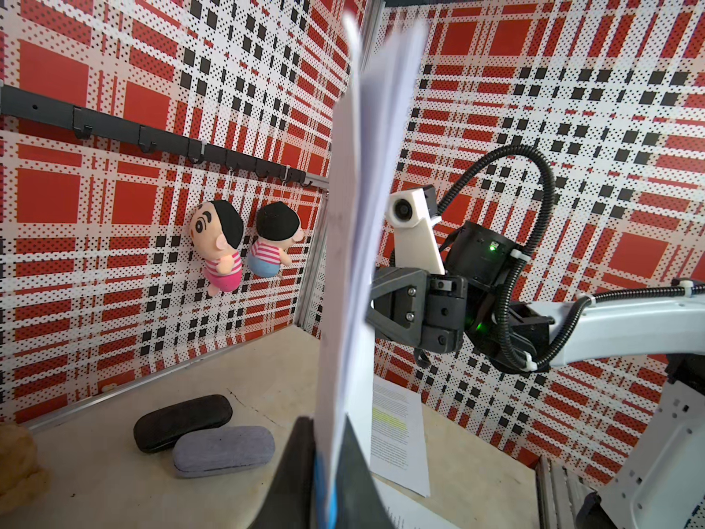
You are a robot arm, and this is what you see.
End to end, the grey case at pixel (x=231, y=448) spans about 15.6 cm.
